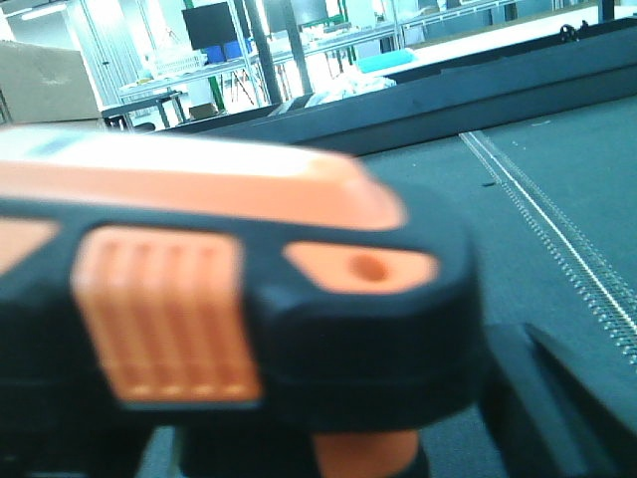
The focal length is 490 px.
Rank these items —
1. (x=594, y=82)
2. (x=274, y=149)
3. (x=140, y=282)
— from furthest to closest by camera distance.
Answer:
1. (x=594, y=82)
2. (x=274, y=149)
3. (x=140, y=282)

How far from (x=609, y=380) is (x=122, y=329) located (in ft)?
0.248

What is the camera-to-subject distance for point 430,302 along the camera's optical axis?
61 millimetres

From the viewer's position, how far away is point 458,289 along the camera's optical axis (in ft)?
0.207

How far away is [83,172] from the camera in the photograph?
0.072 m

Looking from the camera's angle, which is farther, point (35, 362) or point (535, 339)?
point (535, 339)

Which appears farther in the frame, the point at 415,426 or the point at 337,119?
the point at 337,119

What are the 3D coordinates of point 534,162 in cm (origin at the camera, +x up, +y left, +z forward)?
(6.7, -23.0, 52.9)

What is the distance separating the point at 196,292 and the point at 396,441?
0.051 m

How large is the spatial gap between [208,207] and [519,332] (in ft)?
0.219

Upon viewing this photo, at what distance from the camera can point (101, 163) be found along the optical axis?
0.073m

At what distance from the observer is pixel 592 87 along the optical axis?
26.13 inches

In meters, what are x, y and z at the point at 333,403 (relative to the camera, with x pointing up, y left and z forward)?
(-0.023, -0.002, 0.065)

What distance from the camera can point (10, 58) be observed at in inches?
31.62

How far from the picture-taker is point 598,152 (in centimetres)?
51.0

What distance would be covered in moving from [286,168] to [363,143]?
25.97 inches

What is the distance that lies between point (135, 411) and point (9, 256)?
0.026 m

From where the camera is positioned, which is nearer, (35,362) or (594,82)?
(35,362)

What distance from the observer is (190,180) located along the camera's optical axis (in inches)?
2.81

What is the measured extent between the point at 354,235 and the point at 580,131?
608 mm

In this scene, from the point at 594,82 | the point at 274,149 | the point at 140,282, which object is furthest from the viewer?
the point at 594,82

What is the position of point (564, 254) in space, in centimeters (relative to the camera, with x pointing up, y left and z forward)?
(-2.1, -17.5, 35.5)

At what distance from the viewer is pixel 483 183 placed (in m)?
0.510
